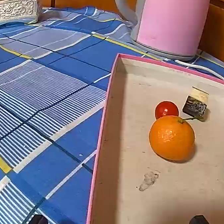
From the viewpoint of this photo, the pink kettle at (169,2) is 0.322 m away.
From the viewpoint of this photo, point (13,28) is 0.491 m away.
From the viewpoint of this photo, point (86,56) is 0.341 m away.
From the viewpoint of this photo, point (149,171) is 0.164 m away.
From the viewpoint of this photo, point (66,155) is 0.166 m away.
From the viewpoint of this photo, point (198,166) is 0.176 m away.
